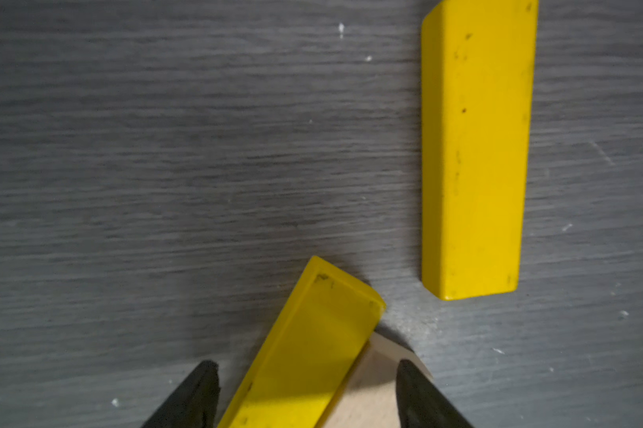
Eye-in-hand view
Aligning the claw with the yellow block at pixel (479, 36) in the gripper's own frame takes 5 centimeters to the right and 10 centimeters up.
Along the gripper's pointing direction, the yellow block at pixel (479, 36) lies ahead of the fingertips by 3 centimeters.
